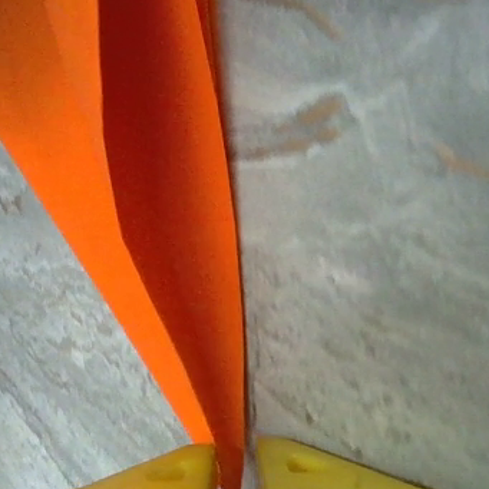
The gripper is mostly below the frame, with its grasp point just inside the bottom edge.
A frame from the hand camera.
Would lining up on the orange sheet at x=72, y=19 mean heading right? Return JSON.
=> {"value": false}
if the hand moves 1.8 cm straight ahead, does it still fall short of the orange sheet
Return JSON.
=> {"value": true}
